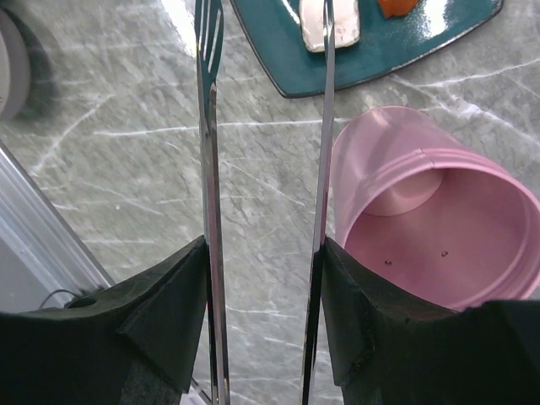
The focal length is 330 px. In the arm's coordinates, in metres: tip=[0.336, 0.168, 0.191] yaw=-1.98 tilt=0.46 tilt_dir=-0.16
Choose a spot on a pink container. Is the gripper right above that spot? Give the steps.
Pink container: pixel (432, 215)
Where the gripper would land: (295, 140)
Offset right in the picture ≈ 0.125 m
Offset up in the picture ≈ -0.056 m
Picture right, in the arm's axes = (cos(yaw), sin(yaw)) = (cos(-1.98), sin(-1.98)) = (-0.398, -0.917)
Picture up, in the arm's axes = (-sin(yaw), cos(yaw)) = (0.917, -0.398)
Move = offset right × picture right + offset up × picture up = 0.125 × (-0.398, -0.917) + (-0.056) × (0.917, -0.398) = (-0.101, -0.092) m
New position = tip + move = (0.336, 0.168) + (-0.101, -0.092) = (0.235, 0.076) m
Length of the move = √((-0.101)² + (-0.092)²) = 0.137 m
Lined up (within 0.02 m)? 0.137 ≥ 0.02, so no
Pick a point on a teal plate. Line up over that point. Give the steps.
Teal plate: pixel (394, 42)
Where the gripper would land: (295, 140)
Offset right in the picture ≈ 0.075 m
Offset up in the picture ≈ 0.084 m
Picture right, in the arm's axes = (cos(yaw), sin(yaw)) = (cos(-1.98), sin(-1.98)) = (-0.398, -0.917)
Picture up, in the arm's axes = (-sin(yaw), cos(yaw)) = (0.917, -0.398)
Move = offset right × picture right + offset up × picture up = 0.075 × (-0.398, -0.917) + 0.084 × (0.917, -0.398) = (0.047, -0.102) m
New position = tip + move = (0.336, 0.168) + (0.047, -0.102) = (0.383, 0.066) m
Length of the move = √(0.047² + (-0.102)²) = 0.112 m
Lined up already (within 0.02 m)? 0.112 ≥ 0.02, so no
